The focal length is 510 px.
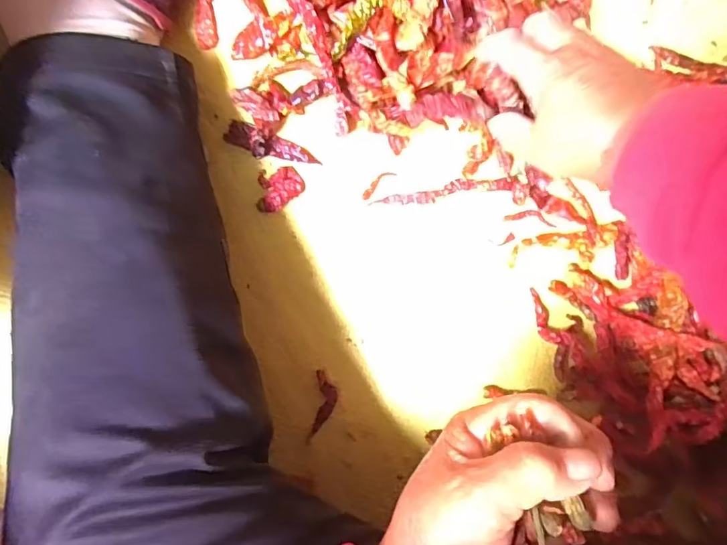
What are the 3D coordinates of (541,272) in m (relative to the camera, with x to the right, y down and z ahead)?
(0.127, 0.000, 0.360)

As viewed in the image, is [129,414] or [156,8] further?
[156,8]

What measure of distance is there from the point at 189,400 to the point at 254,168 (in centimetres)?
17.5

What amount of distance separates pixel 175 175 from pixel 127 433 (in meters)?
0.136

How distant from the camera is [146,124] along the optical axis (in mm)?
279

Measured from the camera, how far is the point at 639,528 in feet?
1.118

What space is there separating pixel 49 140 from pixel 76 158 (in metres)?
0.021

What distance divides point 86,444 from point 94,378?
2.8 cm

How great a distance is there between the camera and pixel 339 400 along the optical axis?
0.352 meters

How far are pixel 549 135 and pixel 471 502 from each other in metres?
0.194

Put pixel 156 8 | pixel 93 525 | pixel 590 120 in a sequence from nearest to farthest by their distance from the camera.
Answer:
1. pixel 93 525
2. pixel 590 120
3. pixel 156 8

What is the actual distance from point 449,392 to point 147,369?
20.8cm

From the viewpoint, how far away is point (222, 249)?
0.286 meters

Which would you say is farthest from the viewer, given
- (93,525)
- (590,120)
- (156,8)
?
(156,8)

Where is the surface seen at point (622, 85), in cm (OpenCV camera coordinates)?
(13.3, -9.6, 26.0)

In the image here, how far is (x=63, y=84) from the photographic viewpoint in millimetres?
266

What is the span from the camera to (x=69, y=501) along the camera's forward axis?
0.212m

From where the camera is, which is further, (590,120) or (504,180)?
(504,180)

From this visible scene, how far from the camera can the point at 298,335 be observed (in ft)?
1.150

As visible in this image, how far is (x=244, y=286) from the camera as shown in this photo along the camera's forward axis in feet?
1.144

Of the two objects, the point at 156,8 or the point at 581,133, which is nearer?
the point at 581,133

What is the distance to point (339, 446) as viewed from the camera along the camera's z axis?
0.350m

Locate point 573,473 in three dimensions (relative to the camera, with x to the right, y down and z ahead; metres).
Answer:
(0.076, 0.073, 0.183)
